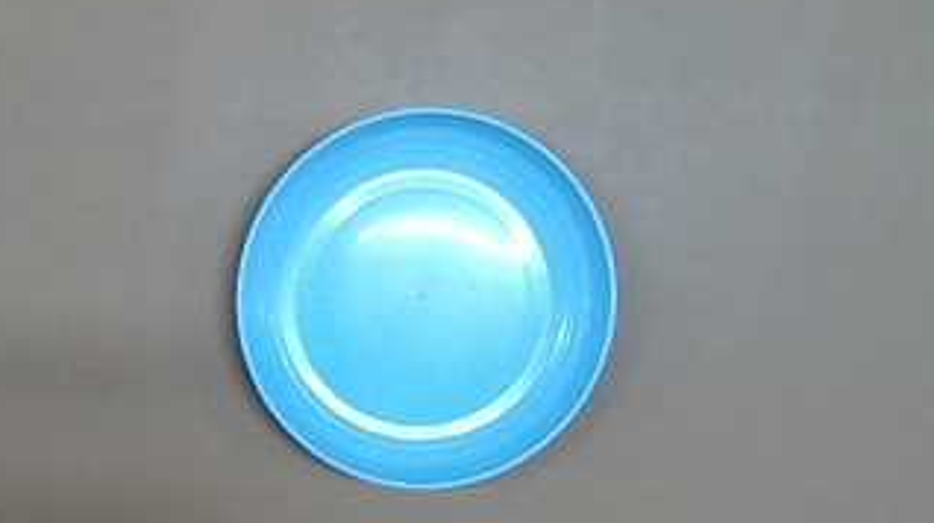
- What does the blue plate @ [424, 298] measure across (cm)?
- Just about 19.8 centimetres.
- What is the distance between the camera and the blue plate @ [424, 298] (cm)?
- Looks like 60.7 centimetres.
